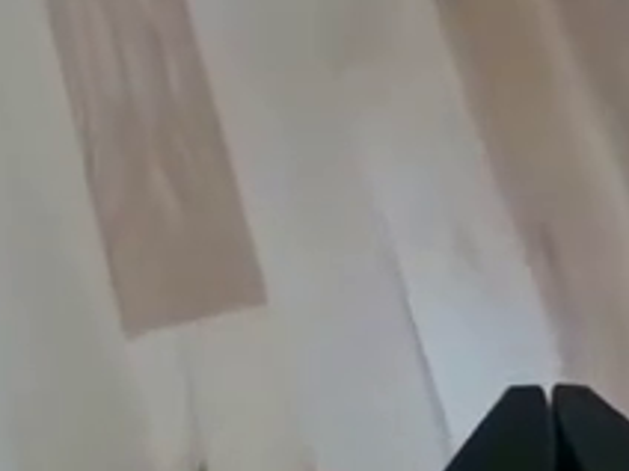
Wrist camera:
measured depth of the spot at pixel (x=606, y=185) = 0.339 m
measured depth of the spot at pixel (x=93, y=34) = 0.351 m
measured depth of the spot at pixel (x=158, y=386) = 0.305 m
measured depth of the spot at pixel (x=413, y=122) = 0.344 m
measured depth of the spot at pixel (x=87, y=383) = 0.305 m
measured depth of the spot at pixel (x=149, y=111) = 0.341 m
